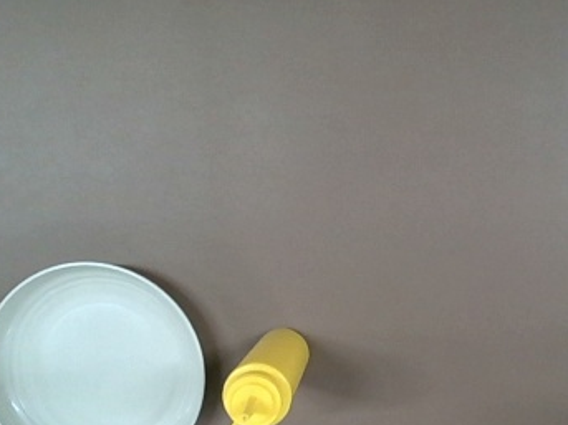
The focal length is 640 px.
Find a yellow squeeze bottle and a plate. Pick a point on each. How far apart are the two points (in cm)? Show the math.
Yellow squeeze bottle: at (264, 382), depth ≈ 43.6 cm
Plate: at (90, 366), depth ≈ 57.9 cm
Gap across the image ≈ 18.5 cm
Depth gap = 57.9 - 43.6 = 14.3 cm
Straight-line distance = sqrt(gap across the image^2 + depth gap^2) = sqrt(18.5^2 + 14.3^2) = 23.4 cm
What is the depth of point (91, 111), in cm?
55.8
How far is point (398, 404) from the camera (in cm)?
58.5
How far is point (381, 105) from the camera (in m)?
0.555
